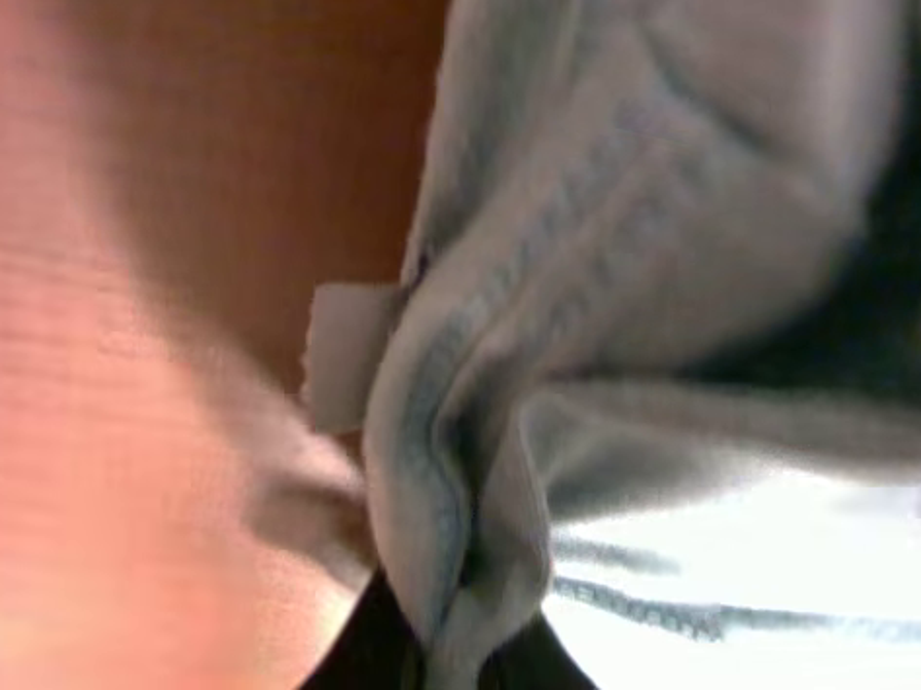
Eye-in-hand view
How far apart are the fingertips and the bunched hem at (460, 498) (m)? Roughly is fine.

My estimate: 0.01 metres.

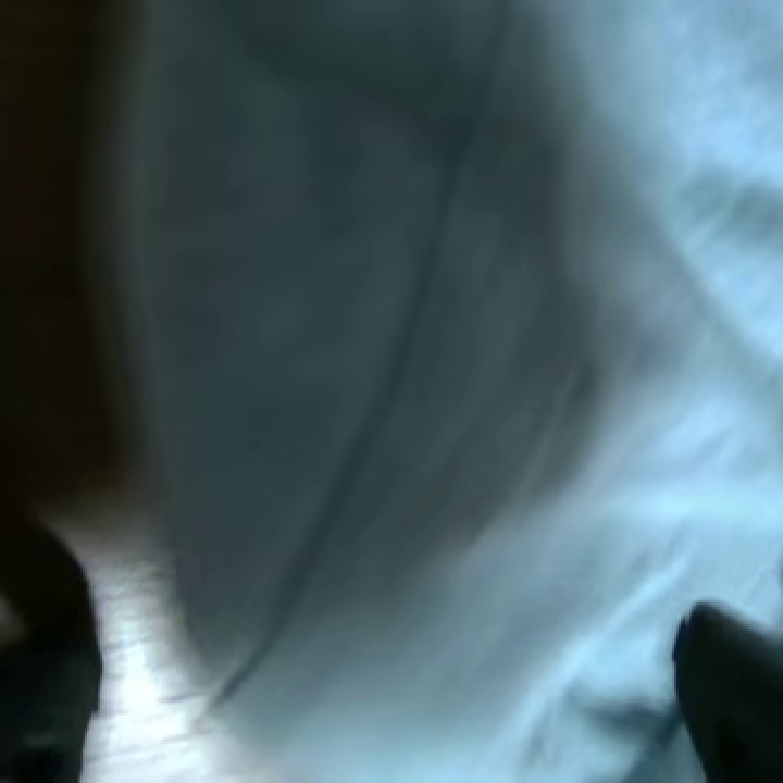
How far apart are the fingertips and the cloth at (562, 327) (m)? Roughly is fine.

My estimate: 0.06 metres.

